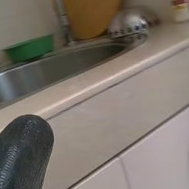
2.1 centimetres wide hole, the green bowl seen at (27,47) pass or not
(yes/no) No.
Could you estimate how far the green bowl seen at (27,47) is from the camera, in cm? 77 centimetres.
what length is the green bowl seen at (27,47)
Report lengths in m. 0.13 metres.
